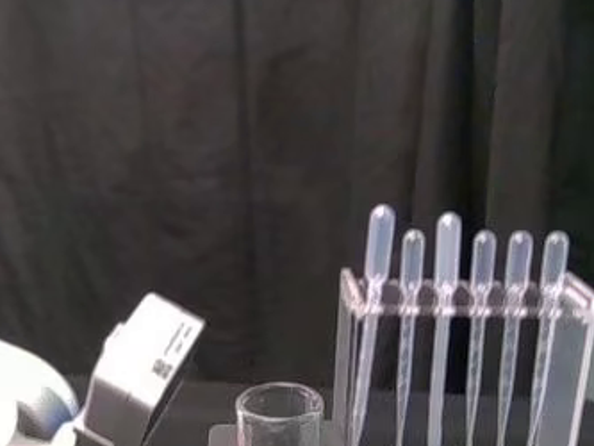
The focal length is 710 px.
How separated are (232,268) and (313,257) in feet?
0.474

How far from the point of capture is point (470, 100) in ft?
3.025

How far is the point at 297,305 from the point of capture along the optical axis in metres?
1.214

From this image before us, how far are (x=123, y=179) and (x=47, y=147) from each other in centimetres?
16.4

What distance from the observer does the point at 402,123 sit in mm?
1028

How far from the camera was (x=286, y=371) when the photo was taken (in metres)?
1.253

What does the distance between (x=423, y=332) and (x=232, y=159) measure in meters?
0.440

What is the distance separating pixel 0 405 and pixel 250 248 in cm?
86.7

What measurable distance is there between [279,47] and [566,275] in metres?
0.717

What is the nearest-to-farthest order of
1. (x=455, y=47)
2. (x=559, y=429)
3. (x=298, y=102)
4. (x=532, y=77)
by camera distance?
1. (x=559, y=429)
2. (x=532, y=77)
3. (x=455, y=47)
4. (x=298, y=102)

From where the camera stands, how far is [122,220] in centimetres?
124.7

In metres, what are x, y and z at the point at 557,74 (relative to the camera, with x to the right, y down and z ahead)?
(0.268, -0.155, 0.747)

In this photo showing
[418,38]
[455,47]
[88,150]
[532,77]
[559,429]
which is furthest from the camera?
[88,150]

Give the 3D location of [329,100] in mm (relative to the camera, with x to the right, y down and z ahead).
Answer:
(49, -192, 1106)

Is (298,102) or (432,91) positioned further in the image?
(298,102)

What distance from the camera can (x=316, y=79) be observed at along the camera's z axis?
1.102 m

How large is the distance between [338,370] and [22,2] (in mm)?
984

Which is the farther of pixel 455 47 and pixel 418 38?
pixel 418 38

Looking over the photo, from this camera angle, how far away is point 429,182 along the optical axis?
96.0 cm

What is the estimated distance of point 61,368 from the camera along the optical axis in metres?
1.364

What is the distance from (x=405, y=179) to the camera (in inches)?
41.02

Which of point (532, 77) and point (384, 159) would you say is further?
point (384, 159)

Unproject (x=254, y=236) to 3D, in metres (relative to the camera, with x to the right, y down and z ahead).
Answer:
(-0.075, 0.022, 1.197)
